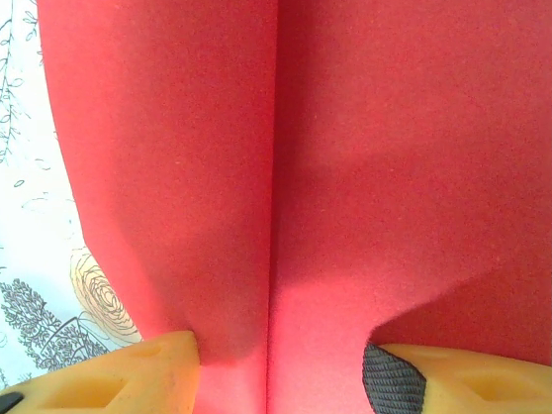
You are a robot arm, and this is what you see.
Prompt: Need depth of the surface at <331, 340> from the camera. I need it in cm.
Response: ~8.2cm

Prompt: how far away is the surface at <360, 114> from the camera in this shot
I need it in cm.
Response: ~6.1cm

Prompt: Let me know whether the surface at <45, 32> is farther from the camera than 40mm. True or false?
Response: true

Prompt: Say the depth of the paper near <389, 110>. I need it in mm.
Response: ~59mm

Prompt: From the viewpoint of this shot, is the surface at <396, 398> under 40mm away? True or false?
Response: false

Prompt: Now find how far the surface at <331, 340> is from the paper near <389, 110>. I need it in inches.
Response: ~1.9in

